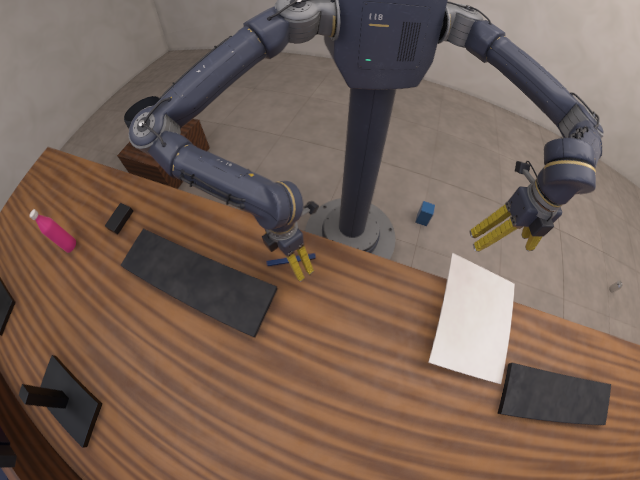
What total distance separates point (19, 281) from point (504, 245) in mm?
2747

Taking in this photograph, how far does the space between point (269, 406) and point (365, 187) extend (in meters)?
0.90

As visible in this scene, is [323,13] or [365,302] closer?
[323,13]

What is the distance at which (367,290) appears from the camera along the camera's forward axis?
2.519ft

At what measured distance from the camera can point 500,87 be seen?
231.3 cm

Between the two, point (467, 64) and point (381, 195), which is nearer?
point (381, 195)

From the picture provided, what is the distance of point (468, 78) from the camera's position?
2.42 m

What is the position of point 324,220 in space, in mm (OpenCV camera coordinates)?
(25, -110, 1622)

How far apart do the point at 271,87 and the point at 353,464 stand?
9.589ft

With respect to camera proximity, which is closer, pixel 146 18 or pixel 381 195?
pixel 381 195

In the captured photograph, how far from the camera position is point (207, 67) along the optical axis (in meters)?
0.51

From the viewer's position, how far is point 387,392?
0.63 metres

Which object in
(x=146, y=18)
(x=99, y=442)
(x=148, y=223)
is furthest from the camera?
(x=146, y=18)

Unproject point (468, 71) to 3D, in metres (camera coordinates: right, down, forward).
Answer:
(1.543, -1.751, 2.348)

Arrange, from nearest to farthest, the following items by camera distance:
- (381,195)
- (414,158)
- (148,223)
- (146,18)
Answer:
1. (148,223)
2. (381,195)
3. (414,158)
4. (146,18)

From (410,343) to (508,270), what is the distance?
134.4 cm

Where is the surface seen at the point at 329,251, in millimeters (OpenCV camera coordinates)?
(27, 33, 826)

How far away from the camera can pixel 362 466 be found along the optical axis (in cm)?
54.1

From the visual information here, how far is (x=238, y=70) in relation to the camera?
1.798 feet

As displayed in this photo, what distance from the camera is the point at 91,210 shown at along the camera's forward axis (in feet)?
3.01

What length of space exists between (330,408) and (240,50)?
857 millimetres

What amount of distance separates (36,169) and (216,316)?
161.6cm

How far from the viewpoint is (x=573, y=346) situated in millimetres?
644
